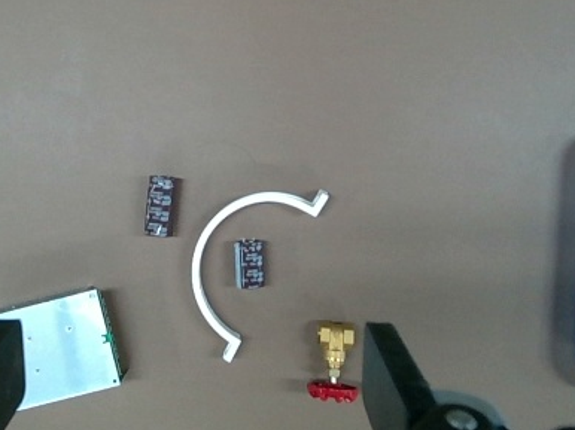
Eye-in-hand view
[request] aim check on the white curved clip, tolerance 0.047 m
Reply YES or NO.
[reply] NO
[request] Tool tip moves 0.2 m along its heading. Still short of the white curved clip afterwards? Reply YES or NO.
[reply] YES
